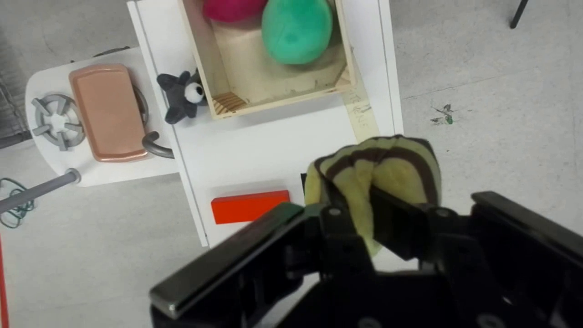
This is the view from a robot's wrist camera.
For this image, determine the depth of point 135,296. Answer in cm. 160.9
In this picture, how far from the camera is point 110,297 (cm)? 163.0
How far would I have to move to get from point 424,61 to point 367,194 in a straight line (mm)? 1027
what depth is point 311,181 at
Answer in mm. 158
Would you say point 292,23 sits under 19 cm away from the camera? no
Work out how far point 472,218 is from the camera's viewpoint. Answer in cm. 12.1
